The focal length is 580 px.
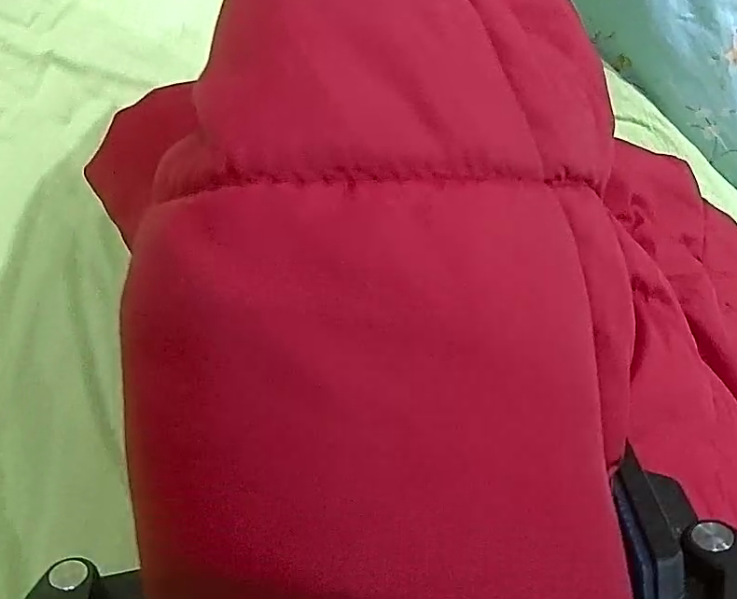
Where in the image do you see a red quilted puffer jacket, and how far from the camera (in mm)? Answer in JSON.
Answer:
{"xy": [387, 376], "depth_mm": 75}

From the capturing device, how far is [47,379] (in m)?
0.169

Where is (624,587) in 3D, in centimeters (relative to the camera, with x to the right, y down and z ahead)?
(3.5, 4.2, 6.9)

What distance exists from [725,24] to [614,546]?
0.697 metres

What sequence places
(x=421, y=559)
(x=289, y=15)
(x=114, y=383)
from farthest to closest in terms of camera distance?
(x=114, y=383) → (x=289, y=15) → (x=421, y=559)

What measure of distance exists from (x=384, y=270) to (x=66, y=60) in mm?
228

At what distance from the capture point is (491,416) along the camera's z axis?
0.076 m

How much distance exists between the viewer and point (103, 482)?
166mm

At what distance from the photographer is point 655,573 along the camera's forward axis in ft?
0.225

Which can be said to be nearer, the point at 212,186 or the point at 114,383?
the point at 212,186

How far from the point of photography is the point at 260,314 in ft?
0.248

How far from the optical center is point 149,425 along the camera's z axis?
0.073m

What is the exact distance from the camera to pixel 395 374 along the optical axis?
0.248 ft

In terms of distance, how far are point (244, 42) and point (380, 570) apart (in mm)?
84

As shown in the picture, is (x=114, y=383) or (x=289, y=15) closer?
(x=289, y=15)

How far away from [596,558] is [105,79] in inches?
10.36

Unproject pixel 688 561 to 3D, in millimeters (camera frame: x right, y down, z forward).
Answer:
(45, 40, 69)

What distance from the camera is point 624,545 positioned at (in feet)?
0.254
